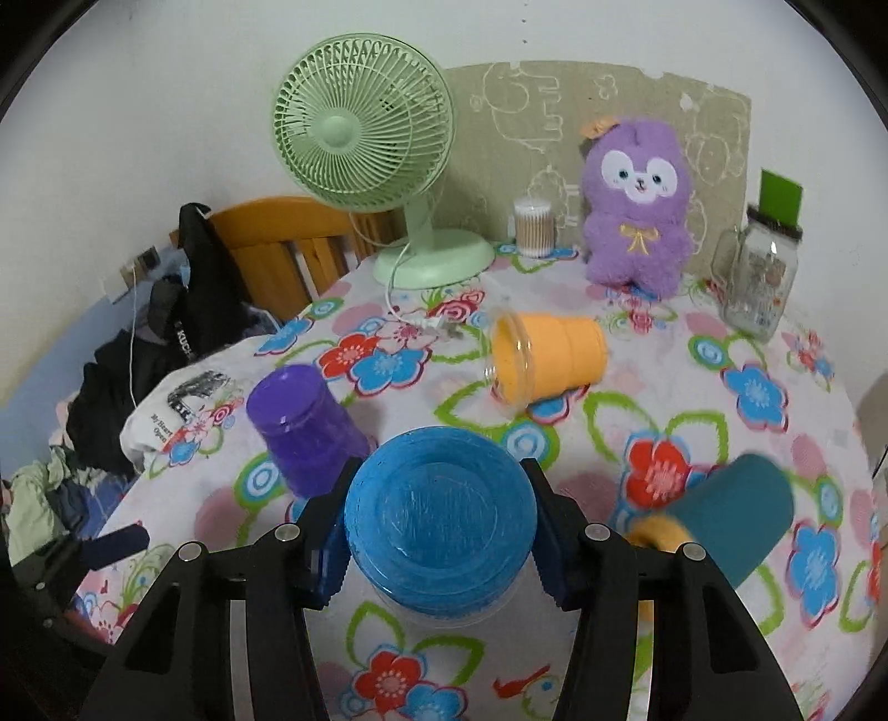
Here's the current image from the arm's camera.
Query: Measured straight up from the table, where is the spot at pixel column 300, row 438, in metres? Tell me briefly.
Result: Its height is 0.063 m.
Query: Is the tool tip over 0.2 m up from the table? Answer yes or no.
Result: No
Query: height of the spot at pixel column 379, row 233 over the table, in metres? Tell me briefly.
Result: It's 0.024 m up.
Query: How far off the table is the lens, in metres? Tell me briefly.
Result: It's 0.199 m up.
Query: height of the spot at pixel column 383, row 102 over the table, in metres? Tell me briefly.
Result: Its height is 0.232 m.
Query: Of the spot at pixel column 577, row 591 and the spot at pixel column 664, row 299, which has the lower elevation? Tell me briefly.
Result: It's the spot at pixel column 664, row 299.
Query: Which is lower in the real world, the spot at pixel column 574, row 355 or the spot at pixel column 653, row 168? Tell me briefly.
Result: The spot at pixel column 574, row 355 is lower.
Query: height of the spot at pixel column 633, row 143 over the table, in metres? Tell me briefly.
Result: Its height is 0.174 m.
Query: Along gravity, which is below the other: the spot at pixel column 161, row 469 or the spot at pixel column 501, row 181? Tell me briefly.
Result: The spot at pixel column 161, row 469 is lower.
